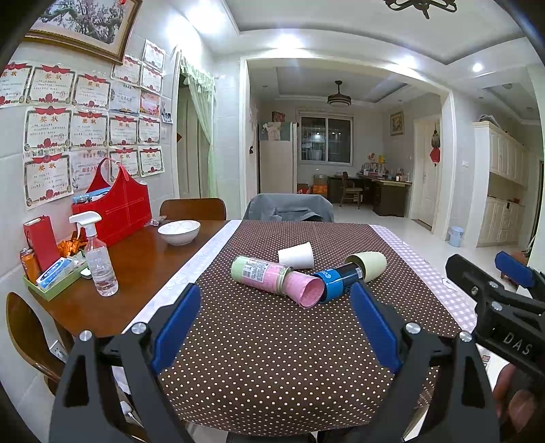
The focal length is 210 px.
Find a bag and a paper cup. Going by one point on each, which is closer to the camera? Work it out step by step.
Bag: at (119, 208), depth ≈ 72.8 cm
Paper cup: at (296, 256), depth ≈ 52.6 cm
Depths: 52.6 < 72.8
Closer: paper cup
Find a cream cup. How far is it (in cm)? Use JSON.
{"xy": [370, 264], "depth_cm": 44.5}
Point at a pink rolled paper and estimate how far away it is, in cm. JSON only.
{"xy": [307, 291], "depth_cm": 40.6}
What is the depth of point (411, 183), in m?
3.435
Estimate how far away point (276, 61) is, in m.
2.083
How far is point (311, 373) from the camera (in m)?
0.249
